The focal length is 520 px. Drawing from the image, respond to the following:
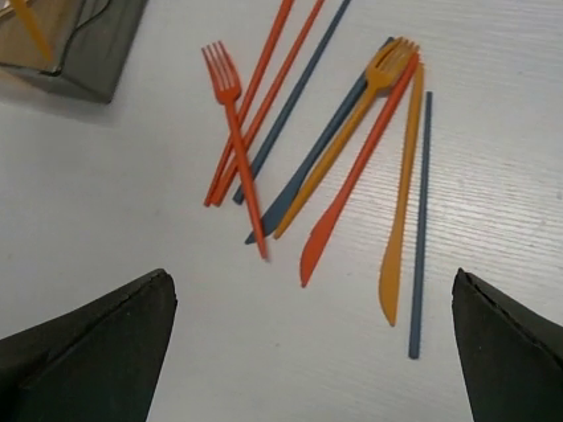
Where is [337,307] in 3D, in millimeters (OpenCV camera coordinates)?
(39, 68, 360)

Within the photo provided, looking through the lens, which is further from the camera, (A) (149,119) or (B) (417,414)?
(A) (149,119)

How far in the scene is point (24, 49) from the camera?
17.83 inches

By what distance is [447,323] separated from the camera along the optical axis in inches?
13.09

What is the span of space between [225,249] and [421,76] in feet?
0.63

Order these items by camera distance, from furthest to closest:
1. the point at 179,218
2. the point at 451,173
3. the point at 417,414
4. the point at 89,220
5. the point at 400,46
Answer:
the point at 89,220 > the point at 179,218 > the point at 400,46 > the point at 451,173 > the point at 417,414

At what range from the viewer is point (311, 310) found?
0.36m

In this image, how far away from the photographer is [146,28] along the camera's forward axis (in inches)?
18.39

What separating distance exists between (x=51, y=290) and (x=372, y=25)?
0.34m

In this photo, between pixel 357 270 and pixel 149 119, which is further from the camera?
pixel 149 119

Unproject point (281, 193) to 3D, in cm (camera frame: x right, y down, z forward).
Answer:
(0.1, -1.3, 39.0)

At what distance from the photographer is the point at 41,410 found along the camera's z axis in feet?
0.28

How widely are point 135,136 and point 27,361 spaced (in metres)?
0.38

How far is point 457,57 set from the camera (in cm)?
36.8

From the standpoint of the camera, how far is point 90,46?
0.43m

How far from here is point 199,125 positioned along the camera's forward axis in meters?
0.43

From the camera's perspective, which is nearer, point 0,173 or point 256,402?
point 256,402

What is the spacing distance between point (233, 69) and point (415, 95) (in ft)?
0.49

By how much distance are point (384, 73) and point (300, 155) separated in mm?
86

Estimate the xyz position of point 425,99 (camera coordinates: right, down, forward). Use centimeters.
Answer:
(10.5, -8.1, 37.0)

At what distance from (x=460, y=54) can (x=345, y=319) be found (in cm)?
20.8

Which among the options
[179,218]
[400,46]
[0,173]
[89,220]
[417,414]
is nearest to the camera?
[417,414]

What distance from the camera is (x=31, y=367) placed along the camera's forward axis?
0.276 ft
